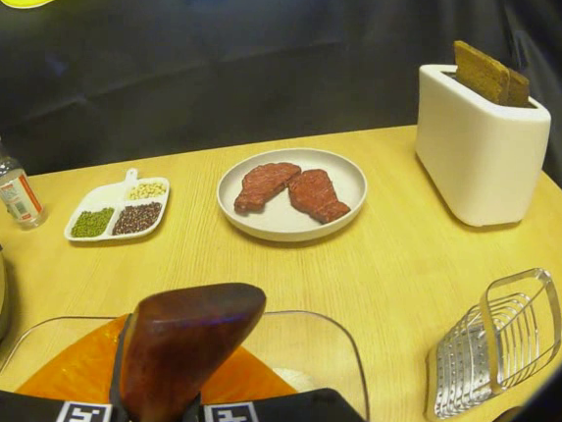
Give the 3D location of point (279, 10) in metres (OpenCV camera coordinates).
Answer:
(0.039, -0.441, 0.512)

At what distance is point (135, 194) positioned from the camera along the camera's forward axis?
478 mm

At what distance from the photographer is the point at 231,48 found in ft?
1.778

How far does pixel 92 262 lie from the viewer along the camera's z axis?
1.167ft

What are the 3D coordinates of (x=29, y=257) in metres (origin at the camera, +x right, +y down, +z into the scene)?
(-0.370, 0.093, 0.357)

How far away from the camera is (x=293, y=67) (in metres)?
0.594

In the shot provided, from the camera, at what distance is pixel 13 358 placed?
8.24 inches

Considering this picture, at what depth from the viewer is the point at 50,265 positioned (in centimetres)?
34.7

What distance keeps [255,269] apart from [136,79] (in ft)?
1.604

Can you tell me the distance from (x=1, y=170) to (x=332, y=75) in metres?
0.685

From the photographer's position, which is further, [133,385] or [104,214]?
[104,214]

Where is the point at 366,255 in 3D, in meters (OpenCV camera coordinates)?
(0.103, 0.058, 0.355)

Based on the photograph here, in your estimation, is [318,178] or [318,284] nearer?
[318,284]

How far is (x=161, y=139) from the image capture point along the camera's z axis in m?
0.631

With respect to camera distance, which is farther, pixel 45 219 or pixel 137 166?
pixel 137 166

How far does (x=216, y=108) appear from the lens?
2.016 ft

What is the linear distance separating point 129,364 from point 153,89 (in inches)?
24.69

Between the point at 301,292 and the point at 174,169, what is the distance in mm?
393

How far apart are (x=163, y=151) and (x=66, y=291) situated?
43.8 centimetres

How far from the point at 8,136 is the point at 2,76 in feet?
0.586

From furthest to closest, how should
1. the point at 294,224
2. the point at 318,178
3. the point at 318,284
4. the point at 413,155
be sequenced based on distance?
the point at 413,155 → the point at 318,178 → the point at 294,224 → the point at 318,284

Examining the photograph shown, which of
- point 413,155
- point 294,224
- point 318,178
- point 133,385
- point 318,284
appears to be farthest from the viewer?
point 413,155

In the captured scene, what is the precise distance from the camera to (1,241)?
0.388 metres
